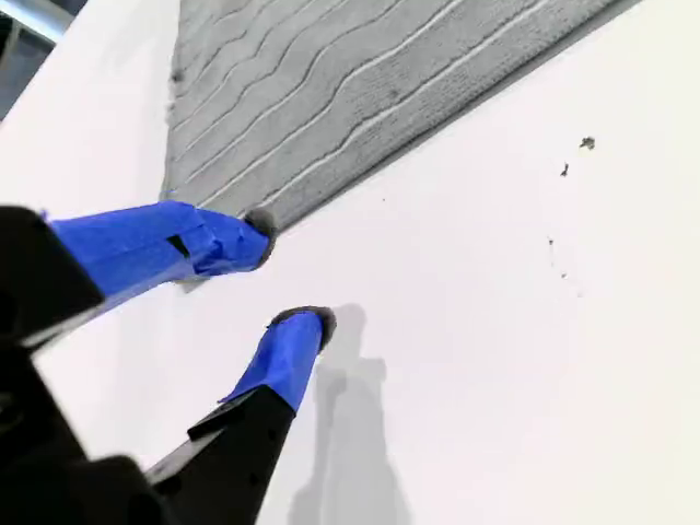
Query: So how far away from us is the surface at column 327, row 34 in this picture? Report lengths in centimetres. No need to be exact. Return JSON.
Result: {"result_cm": 22}
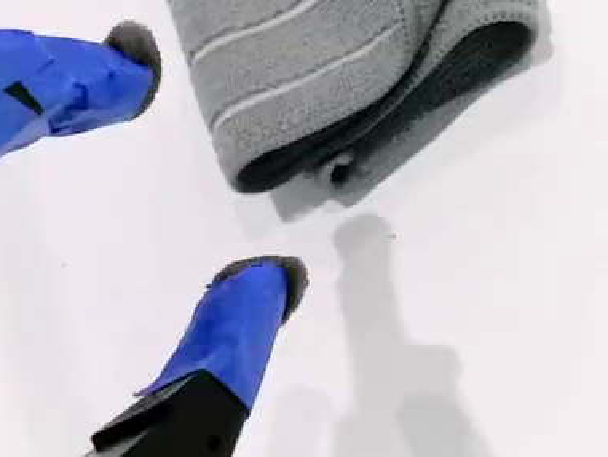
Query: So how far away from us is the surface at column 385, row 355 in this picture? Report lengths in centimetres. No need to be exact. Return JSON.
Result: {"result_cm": 20}
